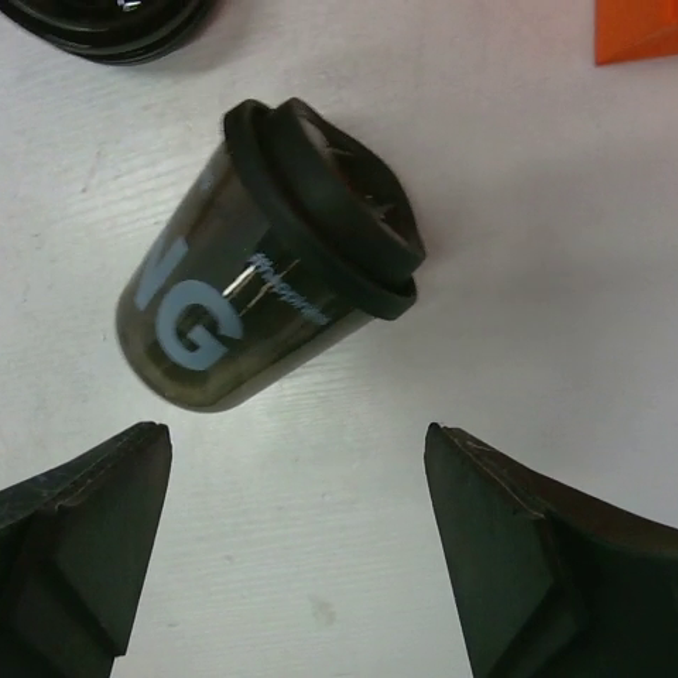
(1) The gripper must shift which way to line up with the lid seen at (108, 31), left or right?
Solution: Left.
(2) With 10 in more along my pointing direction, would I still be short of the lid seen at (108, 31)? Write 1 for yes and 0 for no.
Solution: 0
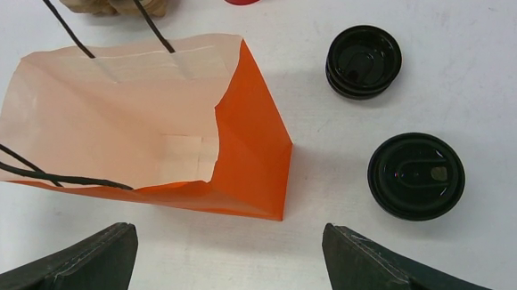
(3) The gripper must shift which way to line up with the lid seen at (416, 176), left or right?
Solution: Right.
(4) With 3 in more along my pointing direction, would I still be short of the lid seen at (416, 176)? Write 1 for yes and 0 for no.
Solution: 1
